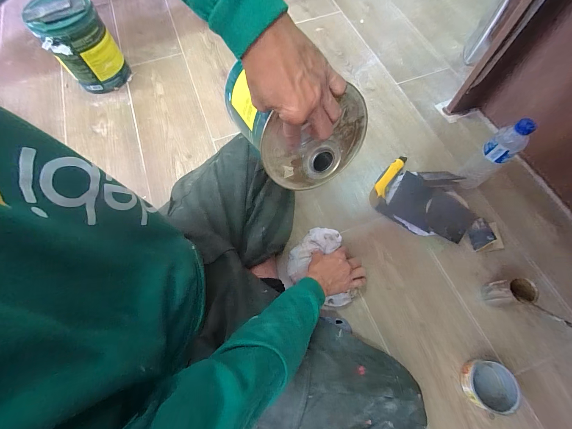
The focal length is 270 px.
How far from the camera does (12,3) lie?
3.217 ft

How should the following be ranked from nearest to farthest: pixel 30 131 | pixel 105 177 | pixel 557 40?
pixel 30 131
pixel 105 177
pixel 557 40

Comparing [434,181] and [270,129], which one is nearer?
[270,129]

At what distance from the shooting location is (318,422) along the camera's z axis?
39.0 centimetres

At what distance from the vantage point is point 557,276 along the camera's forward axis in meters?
0.599

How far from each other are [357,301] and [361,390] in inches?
8.44

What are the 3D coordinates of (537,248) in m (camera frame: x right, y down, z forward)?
(0.589, 0.079, 0.631)

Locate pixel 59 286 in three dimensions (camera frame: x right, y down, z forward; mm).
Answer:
(-188, 60, 223)

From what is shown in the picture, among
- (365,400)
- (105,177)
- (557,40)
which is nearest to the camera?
(105,177)

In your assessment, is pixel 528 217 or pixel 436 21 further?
pixel 436 21

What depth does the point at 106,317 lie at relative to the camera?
0.848 ft

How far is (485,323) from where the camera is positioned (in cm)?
57.8

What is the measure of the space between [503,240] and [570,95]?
38.7 centimetres

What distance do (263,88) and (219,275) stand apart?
322mm

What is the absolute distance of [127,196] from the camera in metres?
0.324

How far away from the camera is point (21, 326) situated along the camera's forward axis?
17.8 cm

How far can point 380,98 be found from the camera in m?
0.841

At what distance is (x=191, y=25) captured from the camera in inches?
39.57

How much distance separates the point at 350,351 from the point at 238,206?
0.355 m

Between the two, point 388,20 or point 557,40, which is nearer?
point 557,40

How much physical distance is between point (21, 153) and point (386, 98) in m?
0.876

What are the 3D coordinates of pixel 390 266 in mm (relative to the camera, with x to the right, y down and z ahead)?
(248, 123, 642)

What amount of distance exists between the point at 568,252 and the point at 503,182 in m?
0.217
